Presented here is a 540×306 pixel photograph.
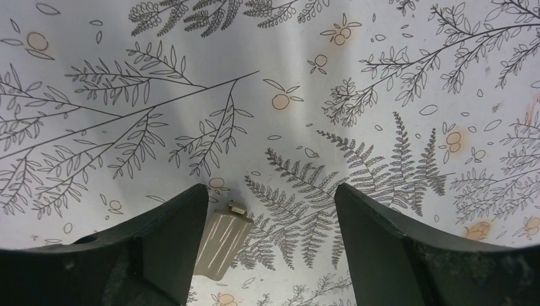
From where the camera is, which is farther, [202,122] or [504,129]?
[504,129]

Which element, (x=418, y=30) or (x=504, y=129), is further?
(x=504, y=129)

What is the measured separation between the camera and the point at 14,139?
129mm

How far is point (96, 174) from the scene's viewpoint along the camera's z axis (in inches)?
5.54

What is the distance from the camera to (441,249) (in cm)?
6.1

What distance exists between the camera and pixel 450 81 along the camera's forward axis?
0.15 meters

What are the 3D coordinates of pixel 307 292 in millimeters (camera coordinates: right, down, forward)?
(25, 98, 196)

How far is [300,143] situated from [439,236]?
83mm

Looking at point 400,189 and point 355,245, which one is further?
point 400,189

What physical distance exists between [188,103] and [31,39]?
67mm

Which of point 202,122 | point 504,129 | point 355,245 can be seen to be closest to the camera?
point 355,245

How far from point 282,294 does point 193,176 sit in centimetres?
10.9

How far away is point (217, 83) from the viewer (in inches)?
5.16

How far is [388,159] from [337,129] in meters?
0.04

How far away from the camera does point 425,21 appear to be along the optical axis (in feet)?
0.43

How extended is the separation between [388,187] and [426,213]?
0.126 feet

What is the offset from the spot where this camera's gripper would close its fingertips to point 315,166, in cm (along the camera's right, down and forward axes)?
(2.5, -1.3, 0.7)

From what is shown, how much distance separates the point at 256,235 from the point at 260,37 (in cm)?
11.2

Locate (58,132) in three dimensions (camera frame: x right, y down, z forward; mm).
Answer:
(-102, -11, 130)

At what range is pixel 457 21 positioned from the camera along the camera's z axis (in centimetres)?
13.4

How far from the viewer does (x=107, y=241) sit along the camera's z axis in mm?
72

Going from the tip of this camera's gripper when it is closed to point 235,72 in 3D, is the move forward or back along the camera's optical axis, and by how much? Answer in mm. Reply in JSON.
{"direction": "back", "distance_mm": 19}

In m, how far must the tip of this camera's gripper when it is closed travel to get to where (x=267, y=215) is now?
0.02

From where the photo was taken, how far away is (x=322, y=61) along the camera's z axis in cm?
13.3

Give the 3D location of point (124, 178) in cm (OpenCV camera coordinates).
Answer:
(-7.8, 1.2, 14.4)

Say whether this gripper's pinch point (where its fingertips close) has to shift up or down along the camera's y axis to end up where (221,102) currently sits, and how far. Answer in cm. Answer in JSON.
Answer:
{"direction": "up", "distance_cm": 4.4}

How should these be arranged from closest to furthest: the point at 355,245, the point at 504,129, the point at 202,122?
the point at 355,245
the point at 202,122
the point at 504,129
